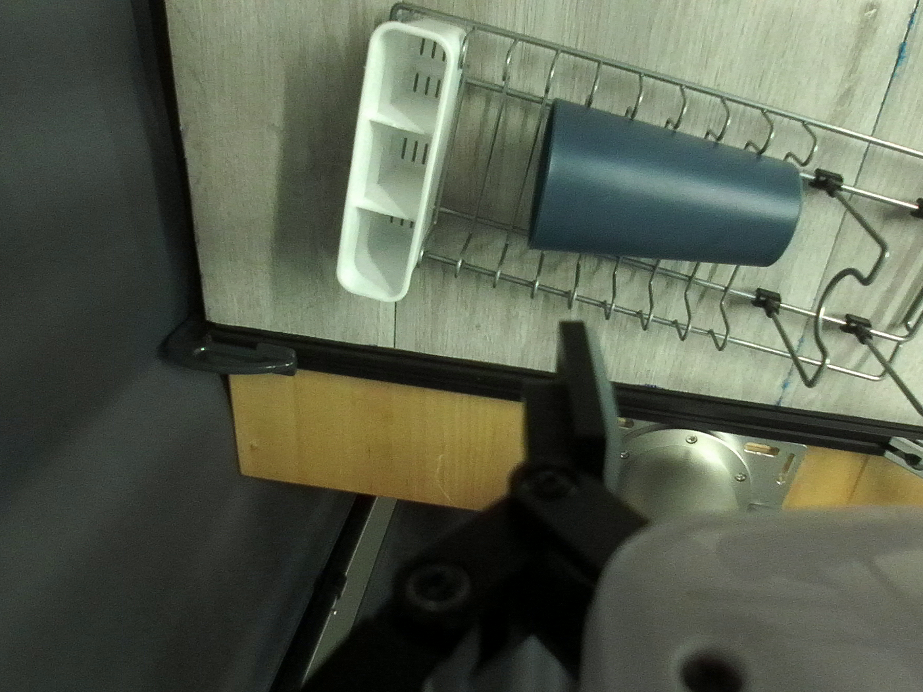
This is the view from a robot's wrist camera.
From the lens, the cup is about 399 mm away.
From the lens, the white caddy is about 406 mm away.
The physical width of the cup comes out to 73 mm.
